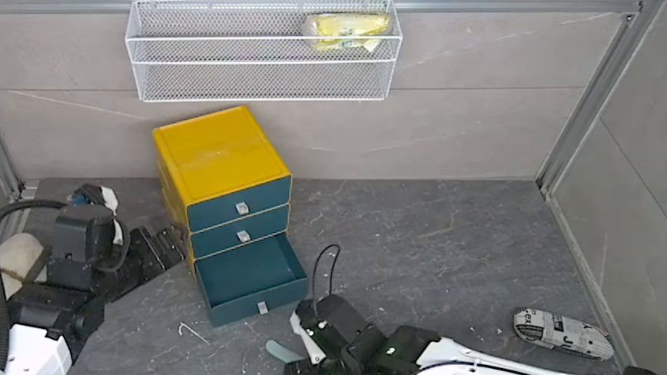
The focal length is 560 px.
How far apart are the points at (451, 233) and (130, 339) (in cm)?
66.7
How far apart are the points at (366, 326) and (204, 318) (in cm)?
41.2
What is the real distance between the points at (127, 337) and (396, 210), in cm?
60.7
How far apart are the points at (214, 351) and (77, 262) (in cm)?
44.3
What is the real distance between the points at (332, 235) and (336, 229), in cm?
2.0
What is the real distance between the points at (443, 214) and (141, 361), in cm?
68.7
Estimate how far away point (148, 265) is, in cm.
70.4
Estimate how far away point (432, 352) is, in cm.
59.8
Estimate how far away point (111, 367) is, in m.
0.957
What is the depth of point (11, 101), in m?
1.112
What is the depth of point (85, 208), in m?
0.603
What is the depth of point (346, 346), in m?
0.668
